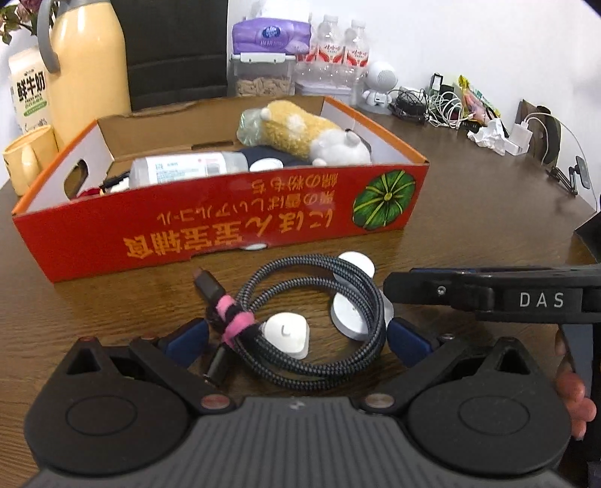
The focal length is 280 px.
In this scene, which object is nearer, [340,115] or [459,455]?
[459,455]

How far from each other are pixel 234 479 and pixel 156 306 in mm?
155

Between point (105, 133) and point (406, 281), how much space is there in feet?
1.257

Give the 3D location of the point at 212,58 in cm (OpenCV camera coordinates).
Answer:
(-15.1, -33.8, 39.0)

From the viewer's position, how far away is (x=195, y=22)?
1.098 feet

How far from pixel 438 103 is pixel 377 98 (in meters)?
0.180

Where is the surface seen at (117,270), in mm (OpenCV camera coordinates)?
(-137, 15, 180)

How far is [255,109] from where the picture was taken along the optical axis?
0.322 m

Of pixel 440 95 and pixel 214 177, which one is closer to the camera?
pixel 214 177

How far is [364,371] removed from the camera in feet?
0.487

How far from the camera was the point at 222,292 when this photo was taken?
150 mm

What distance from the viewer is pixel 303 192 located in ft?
0.604

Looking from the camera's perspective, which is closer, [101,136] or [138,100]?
[101,136]

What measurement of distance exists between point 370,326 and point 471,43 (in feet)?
2.976

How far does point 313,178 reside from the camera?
0.178 meters

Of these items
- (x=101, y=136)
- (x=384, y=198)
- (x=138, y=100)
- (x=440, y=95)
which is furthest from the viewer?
(x=440, y=95)

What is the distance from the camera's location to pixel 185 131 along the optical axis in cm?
32.8

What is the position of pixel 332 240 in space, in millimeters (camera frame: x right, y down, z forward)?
(28, -9, 230)

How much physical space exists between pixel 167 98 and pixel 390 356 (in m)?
0.520

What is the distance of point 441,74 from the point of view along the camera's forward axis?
61.3 centimetres

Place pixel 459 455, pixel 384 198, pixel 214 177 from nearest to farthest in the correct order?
pixel 459 455 → pixel 214 177 → pixel 384 198

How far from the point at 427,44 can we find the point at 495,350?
0.805m

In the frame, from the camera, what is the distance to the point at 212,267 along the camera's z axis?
19.7 centimetres
